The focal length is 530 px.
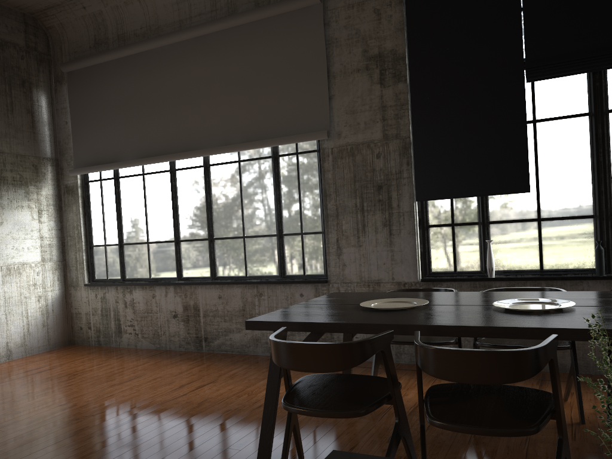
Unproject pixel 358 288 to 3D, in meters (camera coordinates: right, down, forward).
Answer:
(0.64, 0.52, 6.44)

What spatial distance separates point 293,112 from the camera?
667cm

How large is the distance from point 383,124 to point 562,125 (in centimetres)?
189

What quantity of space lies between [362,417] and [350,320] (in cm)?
137

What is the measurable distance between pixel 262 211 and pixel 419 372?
4.40 metres

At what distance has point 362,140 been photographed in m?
6.32

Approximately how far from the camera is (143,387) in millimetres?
5880

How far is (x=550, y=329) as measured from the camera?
2.93 metres

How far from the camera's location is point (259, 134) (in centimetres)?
689

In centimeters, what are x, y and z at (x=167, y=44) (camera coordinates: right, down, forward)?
(-195, -283, 742)

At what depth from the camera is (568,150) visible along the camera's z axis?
5.45m

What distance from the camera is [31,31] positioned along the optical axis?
8290mm

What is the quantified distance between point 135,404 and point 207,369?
52.6 inches

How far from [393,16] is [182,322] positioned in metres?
4.93

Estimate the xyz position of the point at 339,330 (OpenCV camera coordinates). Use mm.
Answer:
(223, 555, 3494)

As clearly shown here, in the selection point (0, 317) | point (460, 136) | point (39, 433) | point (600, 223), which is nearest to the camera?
point (39, 433)

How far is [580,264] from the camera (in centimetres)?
546

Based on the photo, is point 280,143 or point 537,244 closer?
point 537,244

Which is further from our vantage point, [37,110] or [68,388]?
[37,110]

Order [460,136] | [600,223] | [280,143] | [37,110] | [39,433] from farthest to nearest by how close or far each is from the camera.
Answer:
[37,110]
[280,143]
[460,136]
[600,223]
[39,433]

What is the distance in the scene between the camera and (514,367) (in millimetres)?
2531

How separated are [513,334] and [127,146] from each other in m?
6.55

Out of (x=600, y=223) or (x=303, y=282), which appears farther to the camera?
(x=303, y=282)
